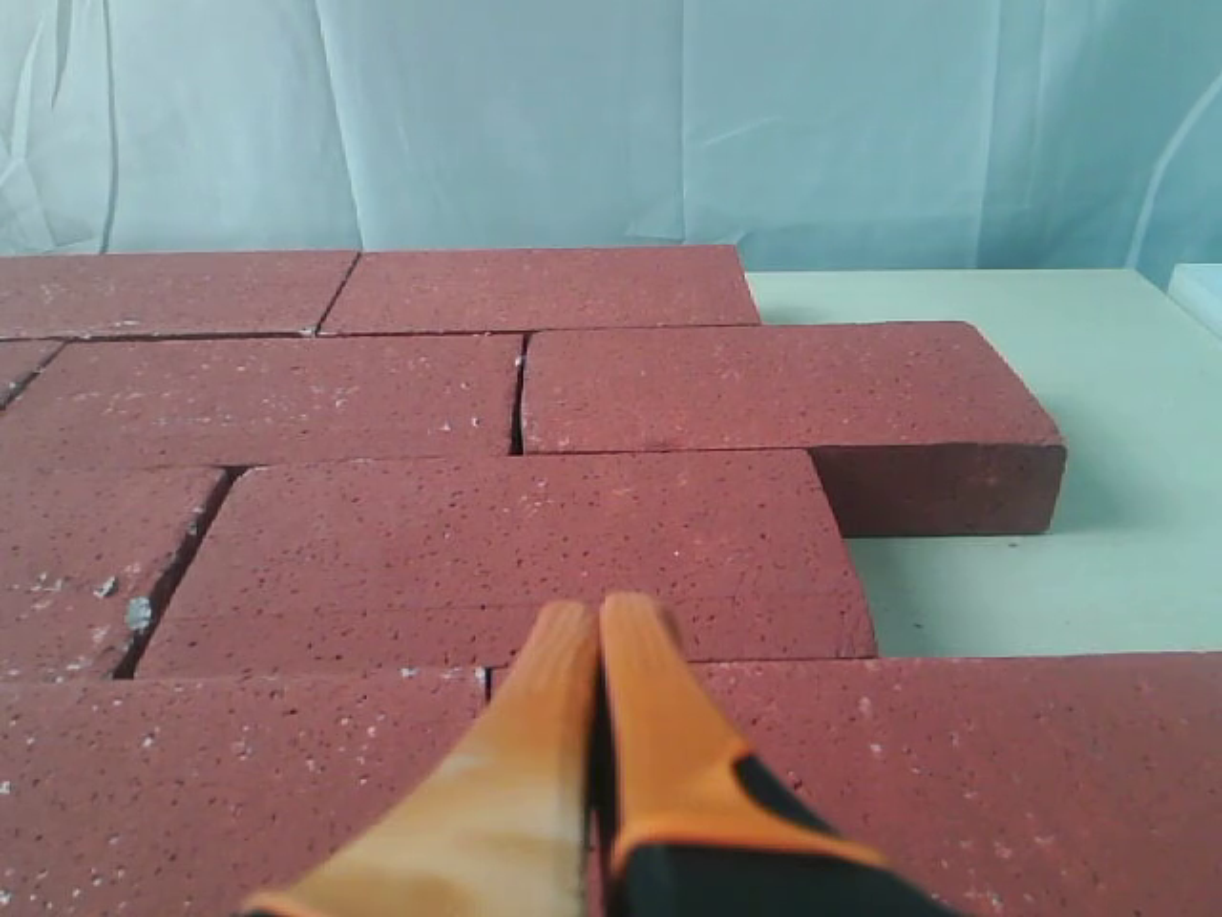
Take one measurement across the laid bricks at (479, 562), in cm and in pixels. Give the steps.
Real span ≈ 23.7 cm
Endpoints: (192, 570), (847, 552)
Span in pixels = √((847 − 192)² + (570 − 552)²) = 655 px
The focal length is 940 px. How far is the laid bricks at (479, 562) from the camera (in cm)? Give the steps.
Depth = focal length × real span / span in pixels = 940 × 23.7 / 655 = 34.0 cm
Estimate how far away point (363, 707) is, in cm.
28.5
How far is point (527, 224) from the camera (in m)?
0.699
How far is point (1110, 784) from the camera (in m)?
0.260
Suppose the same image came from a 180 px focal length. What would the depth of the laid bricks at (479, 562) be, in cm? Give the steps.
Depth = focal length × real span / span in pixels = 180 × 23.7 / 655 = 6.5 cm
